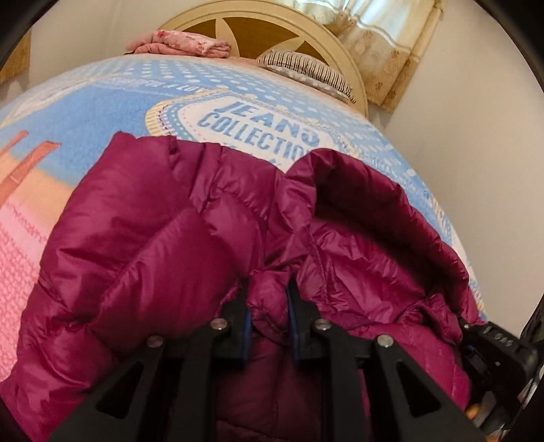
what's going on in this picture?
a gripper with black fingers is pinching a crumpled piece of cloth on a bed, with a curved headboard and a couple of pillows at the far end.
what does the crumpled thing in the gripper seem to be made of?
soft fabric, maybe fleece
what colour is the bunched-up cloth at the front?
it's a dark magenta or maroon.
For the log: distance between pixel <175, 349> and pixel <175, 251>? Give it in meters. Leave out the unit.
0.043
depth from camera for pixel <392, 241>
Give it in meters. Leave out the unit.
0.165
